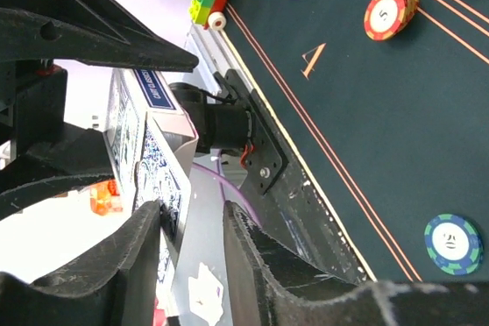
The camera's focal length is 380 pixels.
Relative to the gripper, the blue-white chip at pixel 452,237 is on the right.
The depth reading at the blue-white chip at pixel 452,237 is 27.7cm.
